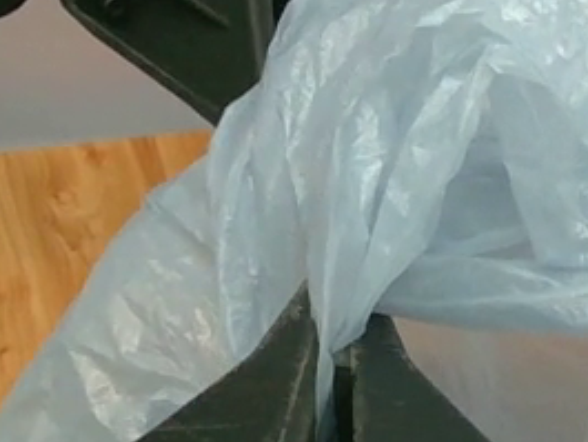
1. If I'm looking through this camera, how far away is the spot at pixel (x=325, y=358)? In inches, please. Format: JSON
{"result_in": 4.3}
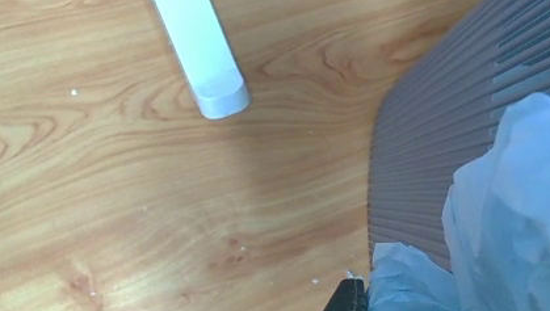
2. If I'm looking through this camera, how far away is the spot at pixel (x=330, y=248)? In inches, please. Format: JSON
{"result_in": 14.4}
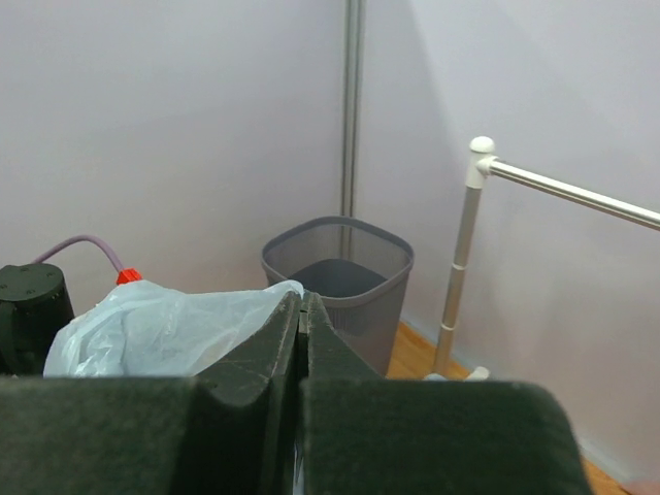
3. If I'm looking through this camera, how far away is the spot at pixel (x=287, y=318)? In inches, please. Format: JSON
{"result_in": 4.6}
